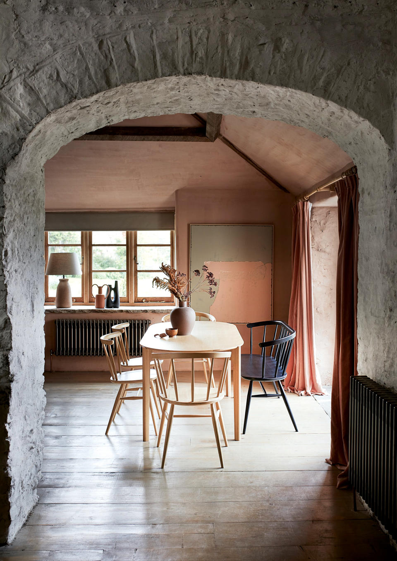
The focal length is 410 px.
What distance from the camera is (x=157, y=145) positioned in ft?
15.7

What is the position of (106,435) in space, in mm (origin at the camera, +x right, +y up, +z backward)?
(-746, -1260, -3318)

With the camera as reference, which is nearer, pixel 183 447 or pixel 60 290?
pixel 183 447

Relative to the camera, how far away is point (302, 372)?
4363mm

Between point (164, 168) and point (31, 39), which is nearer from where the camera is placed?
point (31, 39)

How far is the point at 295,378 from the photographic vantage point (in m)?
4.42

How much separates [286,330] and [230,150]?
7.49ft

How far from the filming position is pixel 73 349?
5.18 metres

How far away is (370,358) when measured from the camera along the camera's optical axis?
2.30m

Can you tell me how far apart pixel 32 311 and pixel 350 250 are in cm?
207

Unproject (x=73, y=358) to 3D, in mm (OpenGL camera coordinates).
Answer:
(-1610, -1004, -5262)

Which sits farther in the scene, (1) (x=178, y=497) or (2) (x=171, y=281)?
(2) (x=171, y=281)

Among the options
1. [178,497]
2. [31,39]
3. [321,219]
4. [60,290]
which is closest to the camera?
[31,39]

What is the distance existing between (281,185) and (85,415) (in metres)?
3.42

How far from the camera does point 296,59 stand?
6.48 ft

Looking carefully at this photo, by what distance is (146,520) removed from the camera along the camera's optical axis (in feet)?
7.29

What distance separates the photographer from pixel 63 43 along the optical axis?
193 centimetres

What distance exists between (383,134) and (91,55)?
1.47m

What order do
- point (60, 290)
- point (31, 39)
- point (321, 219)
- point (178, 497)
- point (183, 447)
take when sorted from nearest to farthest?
point (31, 39)
point (178, 497)
point (183, 447)
point (321, 219)
point (60, 290)

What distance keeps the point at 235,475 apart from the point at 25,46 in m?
2.74

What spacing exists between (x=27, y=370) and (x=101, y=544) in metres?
0.96

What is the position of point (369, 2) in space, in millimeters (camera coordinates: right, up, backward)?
(826, 1345, -1972)

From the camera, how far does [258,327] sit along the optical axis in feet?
16.8
